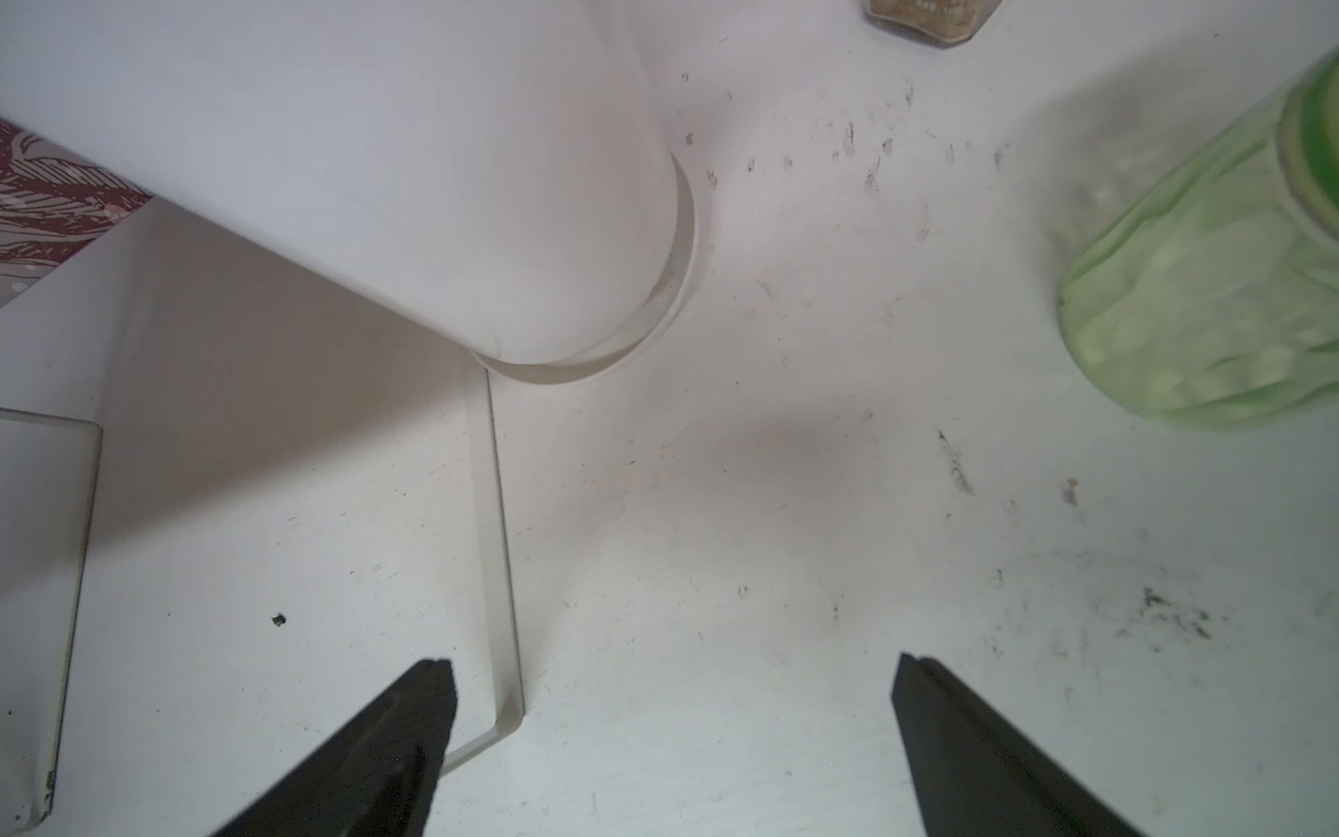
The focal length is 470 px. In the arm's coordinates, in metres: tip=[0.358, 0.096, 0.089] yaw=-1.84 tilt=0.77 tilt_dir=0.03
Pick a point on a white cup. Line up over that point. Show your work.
White cup: pixel (434, 183)
Where the gripper would land: (737, 624)
Gap right in the image ~ -0.038 m
Gap up in the image ~ 0.088 m
Image right, in the arm's axes = (cos(yaw), sin(yaw)) = (cos(-1.84), sin(-1.84)) = (-0.266, -0.964)
Image up, in the arm's axes = (-sin(yaw), cos(yaw)) = (0.964, -0.266)
Move = gap right * image right + gap up * image up = -0.038 * (-0.266, -0.964) + 0.088 * (0.964, -0.266) = (0.095, 0.013) m
New position = tip + move = (0.358, 0.096) + (0.095, 0.013) = (0.453, 0.109) m
Length of the move = sqrt(0.095**2 + 0.013**2) = 0.096 m
Lined up before moving (within 0.02 m)? 0.096 >= 0.02, so no
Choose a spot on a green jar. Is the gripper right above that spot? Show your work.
Green jar: pixel (1194, 291)
Where the gripper would land: (737, 624)
Gap right in the image ~ 0.123 m
Gap up in the image ~ 0.082 m
Image right, in the arm's axes = (cos(yaw), sin(yaw)) = (cos(-1.84), sin(-1.84)) = (-0.266, -0.964)
Image up, in the arm's axes = (-sin(yaw), cos(yaw)) = (0.964, -0.266)
Move = gap right * image right + gap up * image up = 0.123 * (-0.266, -0.964) + 0.082 * (0.964, -0.266) = (0.046, -0.140) m
New position = tip + move = (0.358, 0.096) + (0.046, -0.140) = (0.404, -0.044) m
Length of the move = sqrt(0.046**2 + (-0.140)**2) = 0.147 m
Lined up (within 0.02 m)? 0.147 >= 0.02, so no
